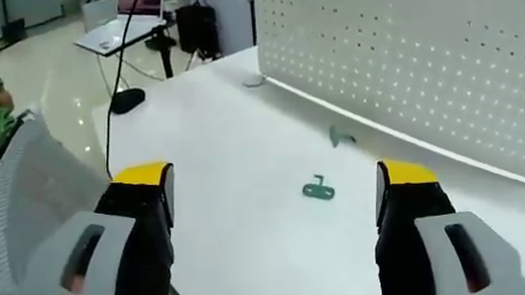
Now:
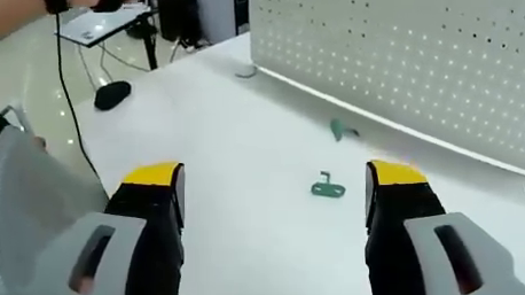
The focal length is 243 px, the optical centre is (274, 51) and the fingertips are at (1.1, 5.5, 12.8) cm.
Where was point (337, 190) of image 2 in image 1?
[327, 192]
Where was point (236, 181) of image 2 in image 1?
[234, 182]
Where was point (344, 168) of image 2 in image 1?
[338, 172]
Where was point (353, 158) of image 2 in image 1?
[349, 164]
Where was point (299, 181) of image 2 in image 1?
[294, 185]
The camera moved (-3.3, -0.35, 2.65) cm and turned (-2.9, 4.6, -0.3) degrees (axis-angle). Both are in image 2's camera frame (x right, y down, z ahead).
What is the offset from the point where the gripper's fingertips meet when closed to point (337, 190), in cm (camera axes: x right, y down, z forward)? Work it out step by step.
Match in image 1: (327, 192)
Lens distortion: large, but it mostly cancels out here
Corrected for the turn = (327, 192) rotated by (2.9, -4.6, 0.3) degrees = (305, 174)
Parallax in x = 305 - 337 = -32 px
Pixels from centre = 305 - 274 = 31 px
Depth = (focal length * move right - pixels from centre * move ahead) / parallax = (243 * (-3.3) - 31 * 2.65) / (-32) = (-801.9 - 82.15) / (-32) = -884.05 / (-32) = 27.6 cm
Right of the camera: about 8.3 cm
Down from the camera: about 18.4 cm
Offset = (right, down, depth) - fingertips = (8.3, 18.4, 27.6) - (1.1, 5.5, 12.8) = (7.2, 12.9, 14.8) cm
Would closing now pinch that exact spot? no
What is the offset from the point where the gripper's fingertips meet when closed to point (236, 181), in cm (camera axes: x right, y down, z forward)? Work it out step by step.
Match in image 1: (234, 182)
Lens distortion: large, but it mostly cancels out here
Corrected for the turn = (234, 182) rotated by (2.9, -4.6, 0.3) degrees = (214, 168)
Parallax in x = 214 - 236 = -22 px
Pixels from centre = 214 - 274 = -60 px
Depth = (focal length * move right - pixels from centre * move ahead) / parallax = (243 * (-3.3) - (-60) * 2.65) / (-22) = (-801.9 - (-159)) / (-22) = -642.9 / (-22) = 29.2 cm
Right of the camera: about -5.1 cm
Down from the camera: about 17.6 cm
Offset = (right, down, depth) - fingertips = (-5.1, 17.6, 29.2) - (1.1, 5.5, 12.8) = (-6.2, 12.1, 16.4) cm
Would closing now pinch that exact spot? no
